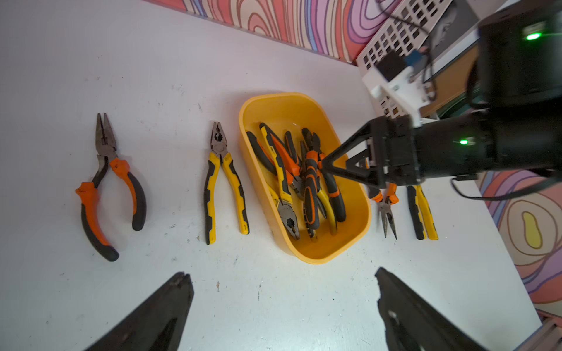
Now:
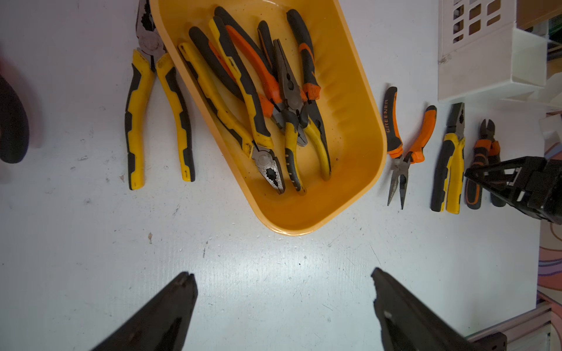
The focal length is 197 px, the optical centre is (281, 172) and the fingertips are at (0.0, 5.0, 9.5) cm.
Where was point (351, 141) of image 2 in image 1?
[347, 203]
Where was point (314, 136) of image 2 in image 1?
[324, 199]
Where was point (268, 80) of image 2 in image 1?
[290, 162]
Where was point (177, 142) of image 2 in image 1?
[236, 207]
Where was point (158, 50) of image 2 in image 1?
[224, 151]
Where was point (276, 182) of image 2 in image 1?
[294, 230]
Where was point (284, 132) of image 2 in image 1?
[300, 195]
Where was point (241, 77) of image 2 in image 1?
[277, 156]
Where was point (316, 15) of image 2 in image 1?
[316, 126]
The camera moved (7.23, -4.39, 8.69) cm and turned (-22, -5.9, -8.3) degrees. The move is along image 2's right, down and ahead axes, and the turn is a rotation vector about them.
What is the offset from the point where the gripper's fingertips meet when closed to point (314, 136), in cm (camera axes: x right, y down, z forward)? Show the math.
Same point in image 1: (324, 199)
Lens distortion: small
With the camera's turn undone = (324, 199) rotated by (22, 5.9, 8.3) degrees = (348, 130)
Parallax in x = 348 − 314 = 34 px
Pixels from centre = 348 − 281 = 67 px
Depth = (focal length × move right − pixels from centre × move ahead) ÷ parallax = (197 × 7.23 − 67 × 8.69) ÷ 34 = (1424.31 − 582.23) ÷ 34 = 842.08 ÷ 34 = 24.8 cm
Right of the camera ≈ 4.1 cm
Down from the camera ≈ -4.3 cm
Offset = (right, down, depth) − fingertips = (4.1, -4.3, 24.8) − (0.0, 5.0, 9.5) = (4.1, -9.3, 15.3) cm
Would the fingertips close on that exact spot? no
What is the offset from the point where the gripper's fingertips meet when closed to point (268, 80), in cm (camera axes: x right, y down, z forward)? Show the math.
Same point in image 1: (290, 162)
Lens distortion: small
With the camera's turn undone = (290, 162) rotated by (22, 5.9, 8.3) degrees = (320, 83)
Parallax in x = 320 − 268 = 52 px
Pixels from centre = 320 − 281 = 39 px
Depth = (focal length × move right − pixels from centre × move ahead) ÷ parallax = (197 × 7.23 − 39 × 8.69) ÷ 52 = (1424.31 − 338.91) ÷ 52 = 1085.4 ÷ 52 = 20.9 cm
Right of the camera ≈ -1.4 cm
Down from the camera ≈ -9.1 cm
Offset = (right, down, depth) − fingertips = (-1.4, -9.1, 20.9) − (0.0, 5.0, 9.5) = (-1.4, -14.1, 11.4) cm
Would the fingertips close on that exact spot? no
